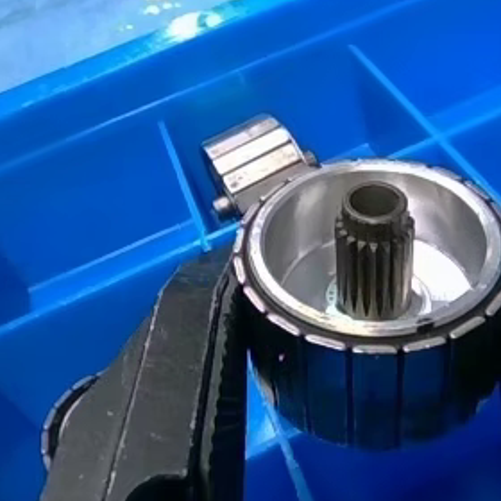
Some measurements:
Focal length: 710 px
Width of the metal roller please. Use a full sentence.
Answer: The real-world width of the metal roller is close to 3.2 cm.
I want to know how far the metal roller is from the camera. Use a full sentence.
Answer: Measured from the camera, the metal roller is 8.1 cm away.
